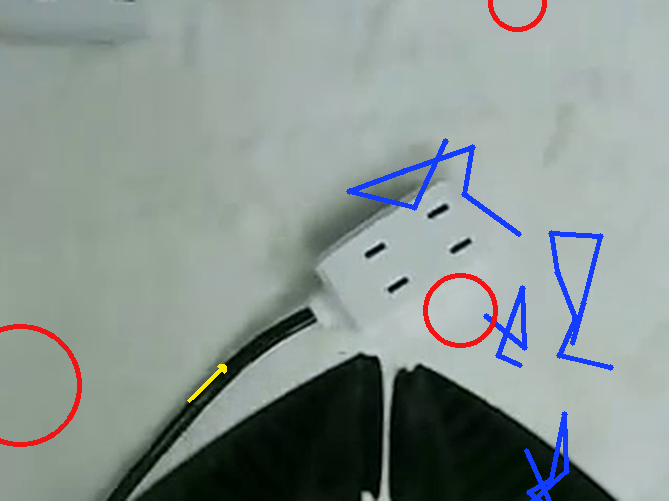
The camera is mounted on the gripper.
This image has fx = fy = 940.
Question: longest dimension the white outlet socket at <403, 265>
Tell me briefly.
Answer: From one end to the other, the white outlet socket at <403, 265> is roughly 48 mm.

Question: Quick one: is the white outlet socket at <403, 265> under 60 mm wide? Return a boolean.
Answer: True

